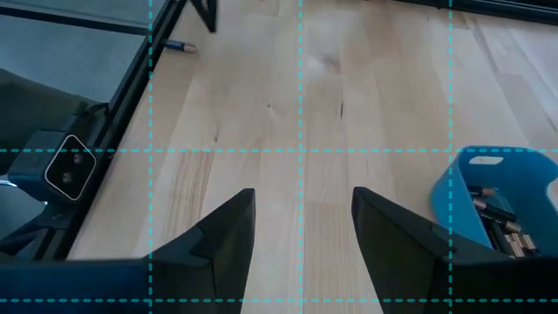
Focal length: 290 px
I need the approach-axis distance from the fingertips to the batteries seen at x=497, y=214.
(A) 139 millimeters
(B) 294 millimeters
(A) 139 millimeters
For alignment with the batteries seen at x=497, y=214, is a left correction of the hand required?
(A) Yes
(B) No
(B) No
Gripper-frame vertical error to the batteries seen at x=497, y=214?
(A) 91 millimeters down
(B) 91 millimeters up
(A) 91 millimeters down
